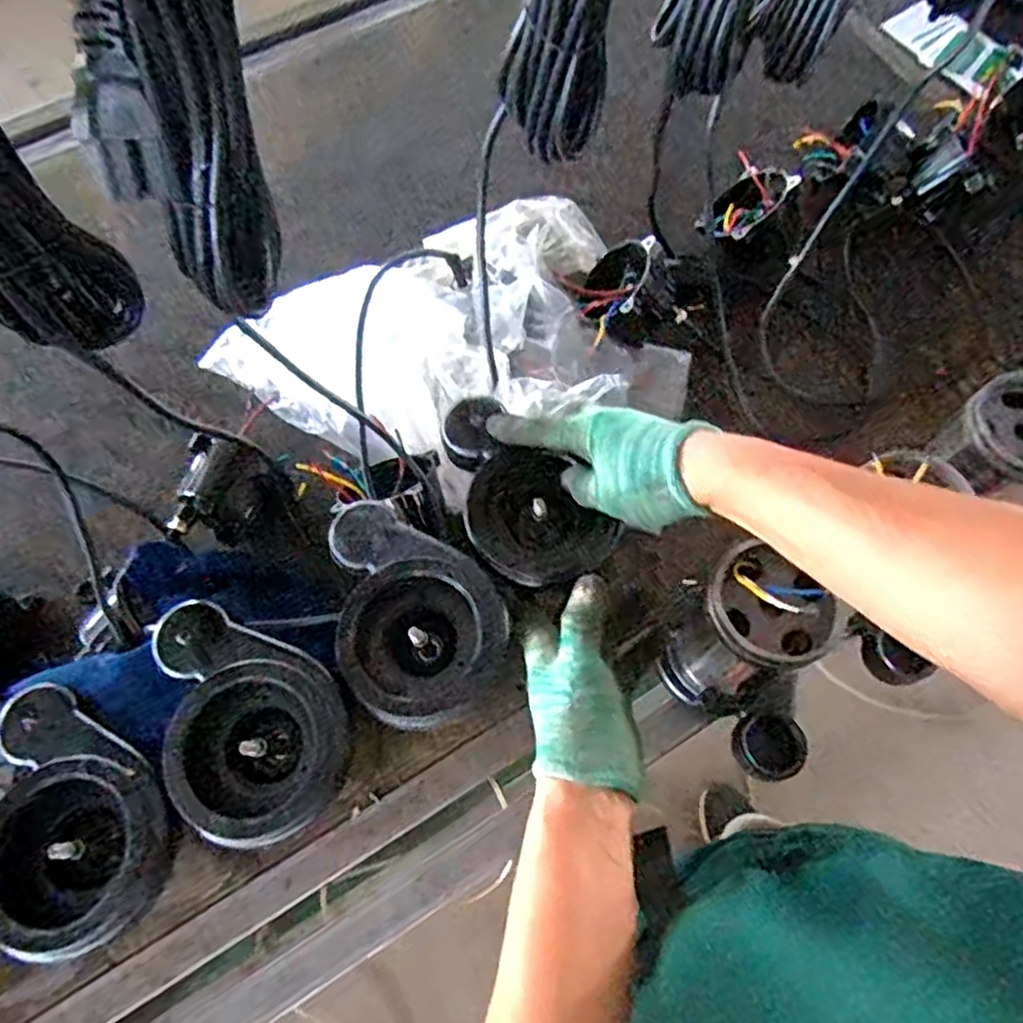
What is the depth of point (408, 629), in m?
0.48
